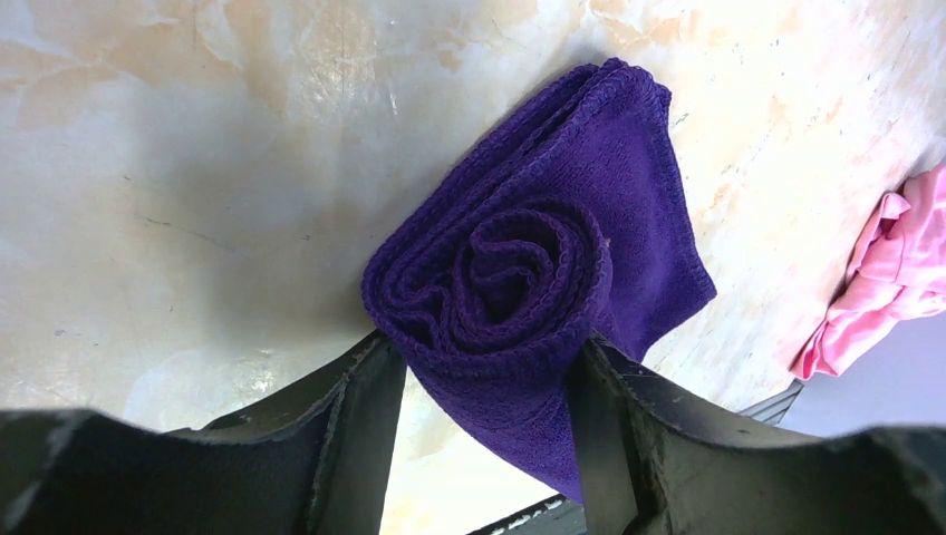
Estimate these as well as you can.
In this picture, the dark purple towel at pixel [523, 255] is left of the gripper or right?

right

